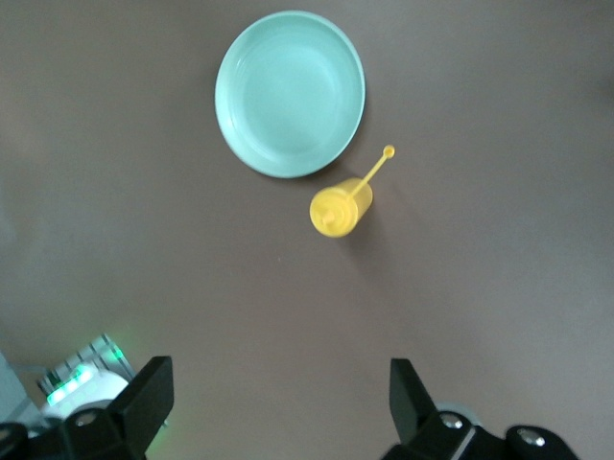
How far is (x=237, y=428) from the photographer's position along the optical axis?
0.61m

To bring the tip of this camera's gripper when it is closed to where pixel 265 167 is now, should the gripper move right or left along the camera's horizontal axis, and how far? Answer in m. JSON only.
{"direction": "left", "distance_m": 0.048}

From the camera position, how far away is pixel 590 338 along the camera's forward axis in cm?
44.8

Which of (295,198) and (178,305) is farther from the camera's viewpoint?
(178,305)

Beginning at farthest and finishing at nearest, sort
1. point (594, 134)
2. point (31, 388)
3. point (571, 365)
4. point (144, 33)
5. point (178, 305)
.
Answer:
point (31, 388) > point (178, 305) > point (144, 33) > point (571, 365) > point (594, 134)

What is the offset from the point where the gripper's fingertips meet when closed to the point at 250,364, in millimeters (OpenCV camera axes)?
(-81, 150, 421)

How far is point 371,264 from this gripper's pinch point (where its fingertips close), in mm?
350

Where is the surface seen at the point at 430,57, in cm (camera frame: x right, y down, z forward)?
(14.3, -20.7, 43.7)

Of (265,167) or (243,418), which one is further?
(243,418)

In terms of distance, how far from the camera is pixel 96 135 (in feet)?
1.91

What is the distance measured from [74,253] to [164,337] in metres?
0.22

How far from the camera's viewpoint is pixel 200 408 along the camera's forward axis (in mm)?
628

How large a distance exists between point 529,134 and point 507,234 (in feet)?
0.39

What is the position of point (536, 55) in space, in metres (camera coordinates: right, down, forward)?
(0.253, -0.197, 0.409)

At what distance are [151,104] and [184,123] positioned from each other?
0.202ft

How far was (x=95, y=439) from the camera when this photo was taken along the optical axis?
97 millimetres

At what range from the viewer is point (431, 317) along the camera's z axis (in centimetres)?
49.3

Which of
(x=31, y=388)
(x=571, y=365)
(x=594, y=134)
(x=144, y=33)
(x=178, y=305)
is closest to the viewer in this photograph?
(x=594, y=134)

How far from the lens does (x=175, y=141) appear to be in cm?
54.8

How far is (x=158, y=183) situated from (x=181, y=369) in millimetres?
312

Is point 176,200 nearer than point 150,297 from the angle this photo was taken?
Yes

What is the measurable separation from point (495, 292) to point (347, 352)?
0.707 ft

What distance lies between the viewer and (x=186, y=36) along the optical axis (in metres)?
0.51

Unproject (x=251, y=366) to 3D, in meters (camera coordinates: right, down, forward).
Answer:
(-0.091, 0.213, 0.585)

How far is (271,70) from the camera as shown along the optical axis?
484mm

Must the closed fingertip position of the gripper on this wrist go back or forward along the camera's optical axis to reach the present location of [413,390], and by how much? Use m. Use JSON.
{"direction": "back", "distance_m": 0.043}

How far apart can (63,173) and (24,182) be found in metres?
0.09
